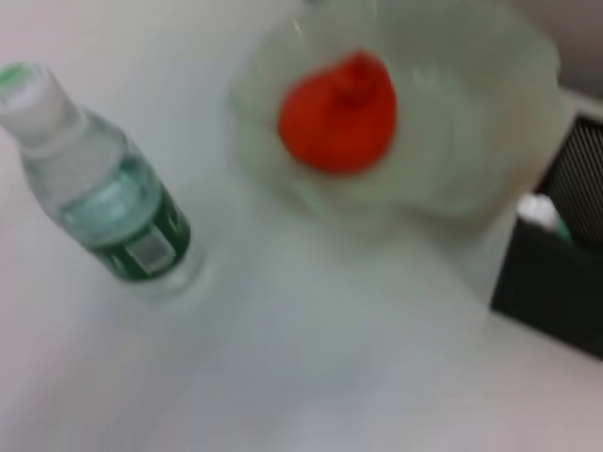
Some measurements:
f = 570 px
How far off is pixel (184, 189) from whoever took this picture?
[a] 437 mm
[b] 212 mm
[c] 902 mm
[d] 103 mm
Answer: [a]
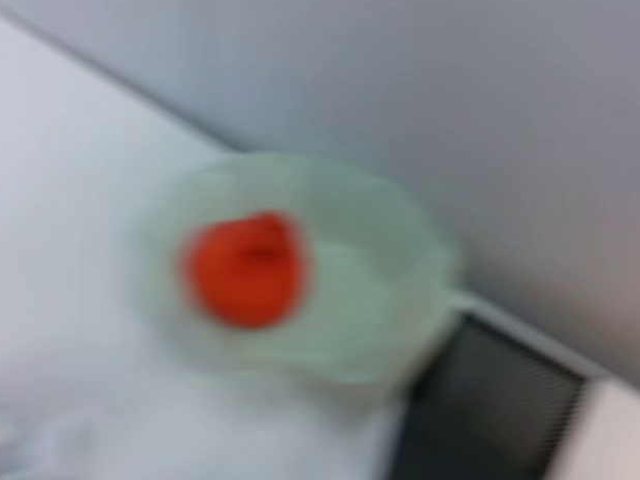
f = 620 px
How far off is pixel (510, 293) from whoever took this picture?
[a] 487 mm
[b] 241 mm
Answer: [a]
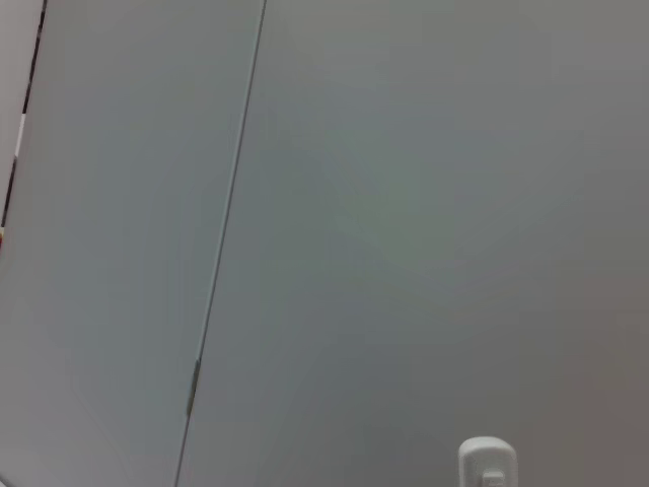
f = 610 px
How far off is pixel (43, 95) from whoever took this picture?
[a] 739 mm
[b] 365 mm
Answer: [a]
